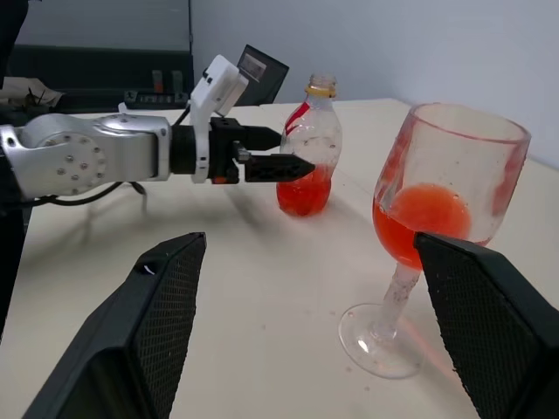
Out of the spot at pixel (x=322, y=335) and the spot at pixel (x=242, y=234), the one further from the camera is the spot at pixel (x=242, y=234).
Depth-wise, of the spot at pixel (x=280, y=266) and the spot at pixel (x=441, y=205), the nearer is the spot at pixel (x=441, y=205).
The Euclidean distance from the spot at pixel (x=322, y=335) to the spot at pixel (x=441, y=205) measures 144 millimetres.
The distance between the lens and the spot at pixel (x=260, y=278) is 312 millimetres.
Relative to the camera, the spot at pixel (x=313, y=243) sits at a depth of 360 millimetres.
